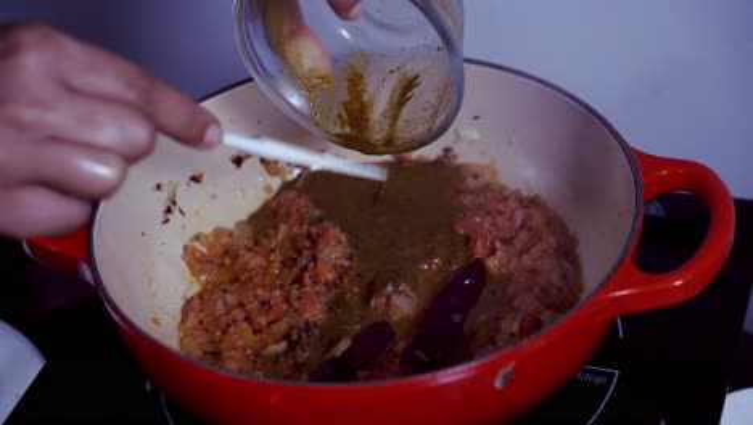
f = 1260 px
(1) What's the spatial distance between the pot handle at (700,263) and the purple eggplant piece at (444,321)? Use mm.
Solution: The actual distance between the pot handle at (700,263) and the purple eggplant piece at (444,321) is close to 145 millimetres.
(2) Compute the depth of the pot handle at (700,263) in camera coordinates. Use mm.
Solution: The pot handle at (700,263) sits 576 millimetres from the camera.
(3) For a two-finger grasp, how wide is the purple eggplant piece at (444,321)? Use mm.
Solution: The purple eggplant piece at (444,321) has a width of 22 millimetres.
